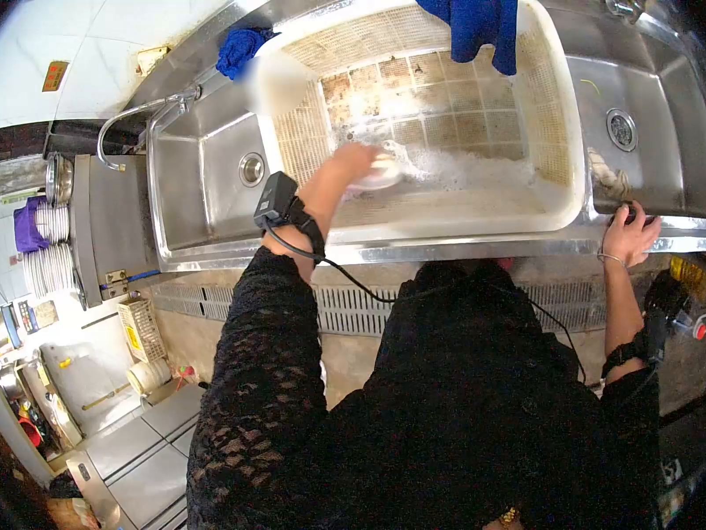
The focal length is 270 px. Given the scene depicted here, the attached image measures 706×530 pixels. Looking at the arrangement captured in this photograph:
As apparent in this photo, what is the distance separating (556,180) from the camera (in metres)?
0.36

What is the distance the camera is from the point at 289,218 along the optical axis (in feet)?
0.95

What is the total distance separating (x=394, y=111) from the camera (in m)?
0.53

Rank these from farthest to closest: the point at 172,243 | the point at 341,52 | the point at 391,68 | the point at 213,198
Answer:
the point at 213,198 > the point at 172,243 > the point at 391,68 > the point at 341,52

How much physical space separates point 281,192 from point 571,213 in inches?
16.93

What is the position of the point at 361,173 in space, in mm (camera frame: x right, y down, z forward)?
(15, -158, 452)

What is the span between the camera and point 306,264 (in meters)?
0.31

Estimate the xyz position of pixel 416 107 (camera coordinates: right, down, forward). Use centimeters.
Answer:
(14.0, -34.2, 51.1)

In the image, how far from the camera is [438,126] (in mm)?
510

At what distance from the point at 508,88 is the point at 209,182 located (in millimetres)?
1012

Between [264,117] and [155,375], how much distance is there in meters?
3.69

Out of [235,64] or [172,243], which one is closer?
[235,64]

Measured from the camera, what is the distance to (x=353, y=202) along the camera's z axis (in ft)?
1.95

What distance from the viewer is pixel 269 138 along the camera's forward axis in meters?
0.47

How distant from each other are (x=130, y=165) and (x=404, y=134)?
1.00 meters

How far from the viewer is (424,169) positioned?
0.54 meters

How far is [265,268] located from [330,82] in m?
0.52

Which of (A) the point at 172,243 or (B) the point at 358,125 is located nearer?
(B) the point at 358,125

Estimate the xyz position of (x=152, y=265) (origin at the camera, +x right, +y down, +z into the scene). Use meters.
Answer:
(-0.733, 0.002, 0.799)

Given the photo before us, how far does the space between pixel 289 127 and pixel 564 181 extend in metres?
0.53

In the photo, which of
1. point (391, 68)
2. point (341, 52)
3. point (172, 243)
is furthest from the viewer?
point (172, 243)

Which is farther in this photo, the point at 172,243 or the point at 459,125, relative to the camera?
the point at 172,243

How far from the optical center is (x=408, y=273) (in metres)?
1.32
